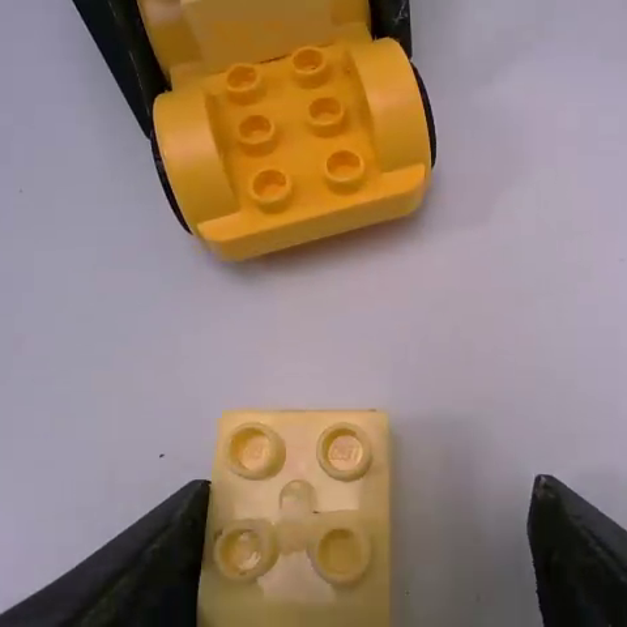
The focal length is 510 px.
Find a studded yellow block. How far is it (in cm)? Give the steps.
Pixel: (303, 146)
Endpoints: (168, 180), (424, 111)
Apparent size = sqrt((424 - 168)^2 + (180 - 111)^2) = 265 px
True size ≈ 5.6 cm
Distance = focal length * true size / apparent size = 510 * 5.6 / 265 = 10.8 cm
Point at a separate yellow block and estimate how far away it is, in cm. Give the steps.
Pixel: (297, 525)
Endpoints: (208, 519), (388, 519)
Apparent size = 388 - 208 = 180 px
True size ≈ 3.1 cm
Distance = focal length * true size / apparent size = 510 * 3.1 / 180 = 8.8 cm
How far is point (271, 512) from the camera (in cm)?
8.8
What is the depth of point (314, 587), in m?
0.083
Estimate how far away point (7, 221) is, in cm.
13.8
